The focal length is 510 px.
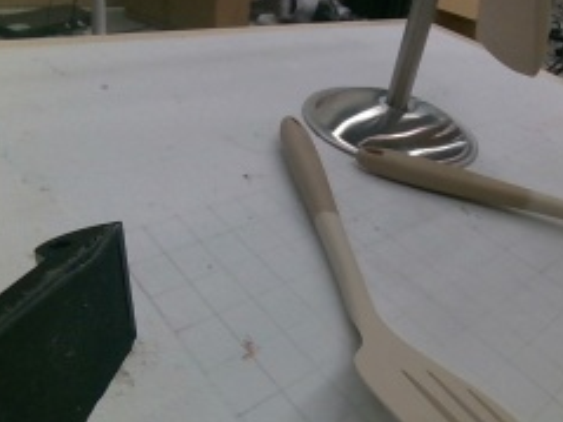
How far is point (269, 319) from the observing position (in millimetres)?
233

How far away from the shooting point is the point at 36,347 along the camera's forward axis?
0.067 m

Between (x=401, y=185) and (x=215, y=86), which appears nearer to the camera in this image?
(x=401, y=185)

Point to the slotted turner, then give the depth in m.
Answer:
[436, 394], 0.172 m

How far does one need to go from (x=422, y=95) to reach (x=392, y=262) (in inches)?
10.87

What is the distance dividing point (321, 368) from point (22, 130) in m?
0.245

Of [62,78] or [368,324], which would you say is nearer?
[368,324]

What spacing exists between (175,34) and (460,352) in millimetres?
429

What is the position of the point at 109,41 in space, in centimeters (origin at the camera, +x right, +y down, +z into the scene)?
(-15.7, -15.7, 48.7)

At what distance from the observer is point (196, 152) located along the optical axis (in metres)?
0.344

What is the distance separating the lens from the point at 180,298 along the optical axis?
236 millimetres

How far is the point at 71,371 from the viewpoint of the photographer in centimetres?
7.6

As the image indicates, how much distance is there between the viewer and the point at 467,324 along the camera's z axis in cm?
24.6

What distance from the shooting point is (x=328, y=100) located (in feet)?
1.441

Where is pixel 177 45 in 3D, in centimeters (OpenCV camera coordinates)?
(-9.9, -15.9, 50.3)

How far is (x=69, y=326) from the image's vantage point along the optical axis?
7.5cm

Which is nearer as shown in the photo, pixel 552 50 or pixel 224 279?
pixel 224 279

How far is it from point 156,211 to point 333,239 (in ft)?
0.321
